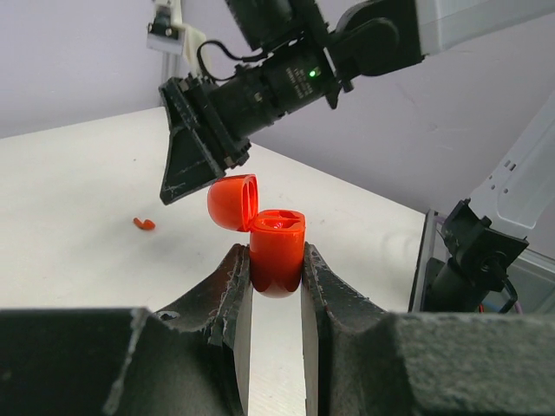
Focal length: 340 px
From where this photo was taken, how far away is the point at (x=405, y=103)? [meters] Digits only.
0.689
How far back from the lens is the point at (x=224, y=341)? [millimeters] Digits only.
66
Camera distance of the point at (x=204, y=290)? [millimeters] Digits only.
92
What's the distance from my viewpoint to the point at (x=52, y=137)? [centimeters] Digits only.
61.4
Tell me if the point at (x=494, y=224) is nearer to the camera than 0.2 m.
no
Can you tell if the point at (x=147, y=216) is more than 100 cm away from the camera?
no
